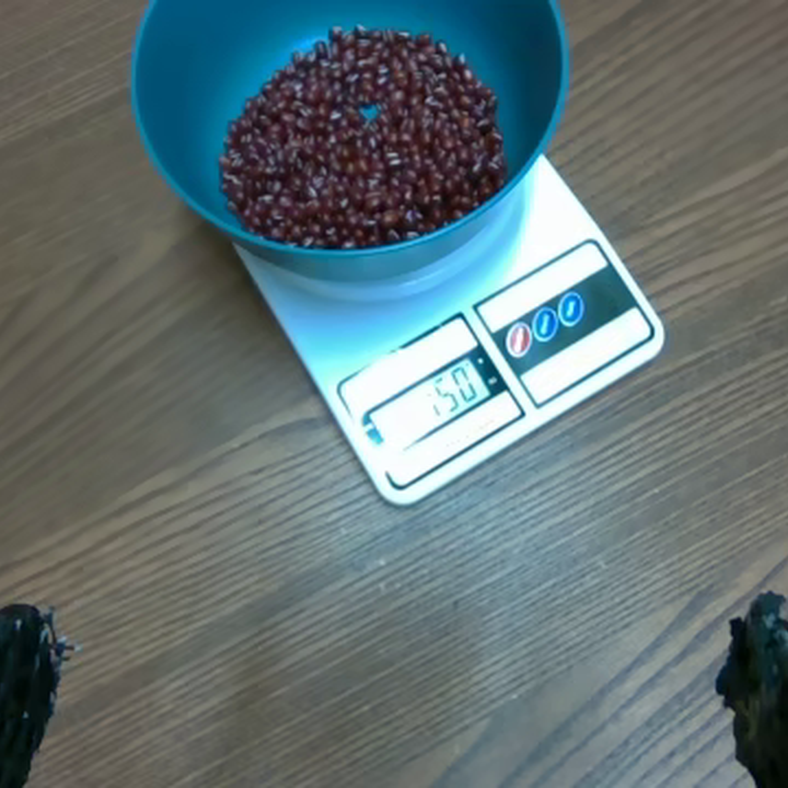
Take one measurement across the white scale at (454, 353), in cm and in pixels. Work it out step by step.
True size ≈ 15.1 cm
Edge pixels: (316, 383), (590, 219)
Size in the image = √((590 - 316)² + (383 - 219)²) = 319 px
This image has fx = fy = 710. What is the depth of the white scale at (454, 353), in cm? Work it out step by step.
Distance = focal length × true size / size in the image = 710 × 15.1 / 319 = 33.6 cm
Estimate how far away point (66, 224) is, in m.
0.372
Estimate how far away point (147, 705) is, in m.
0.307
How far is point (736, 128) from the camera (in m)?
0.374
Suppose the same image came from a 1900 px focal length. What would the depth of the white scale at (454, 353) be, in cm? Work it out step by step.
Distance = focal length × true size / size in the image = 1900 × 15.1 / 319 = 89.9 cm
